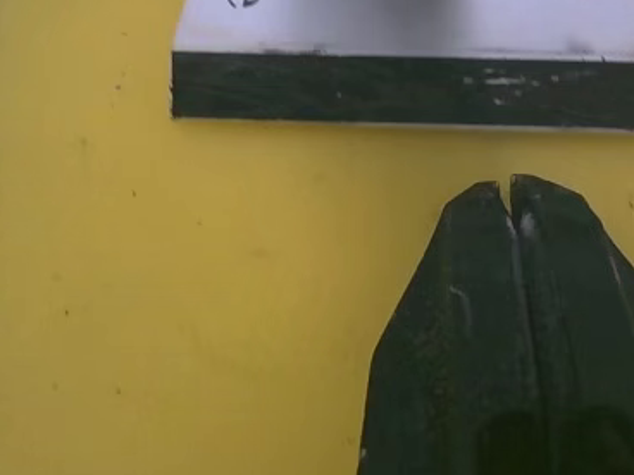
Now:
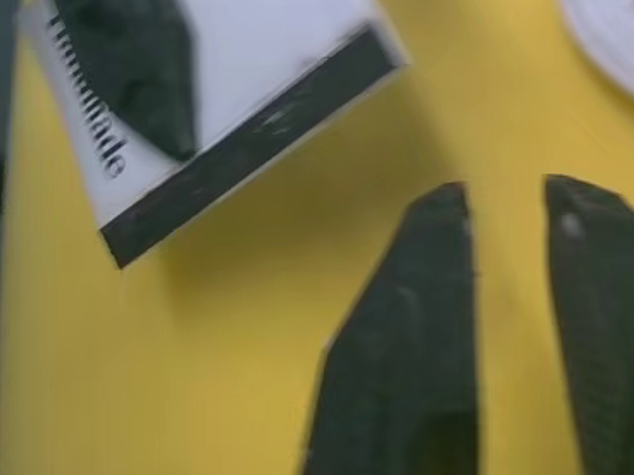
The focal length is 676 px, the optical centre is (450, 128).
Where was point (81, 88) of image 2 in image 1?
moved
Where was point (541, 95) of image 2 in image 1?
out of view
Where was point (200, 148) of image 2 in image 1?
moved
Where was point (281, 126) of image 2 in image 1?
moved
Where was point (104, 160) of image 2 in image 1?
moved
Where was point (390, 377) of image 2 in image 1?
on the gripper
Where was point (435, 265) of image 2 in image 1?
on the gripper
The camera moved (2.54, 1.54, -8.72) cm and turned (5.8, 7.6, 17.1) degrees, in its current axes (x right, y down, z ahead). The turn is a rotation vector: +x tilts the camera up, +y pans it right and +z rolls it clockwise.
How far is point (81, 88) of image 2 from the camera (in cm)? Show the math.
Same point in image 1: it moved, so can't triangulate
Depth by eye ≈ 16.4 cm
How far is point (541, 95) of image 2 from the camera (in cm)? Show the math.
Same point in image 1: out of view, so can't triangulate
Depth by eye ≈ 19.8 cm
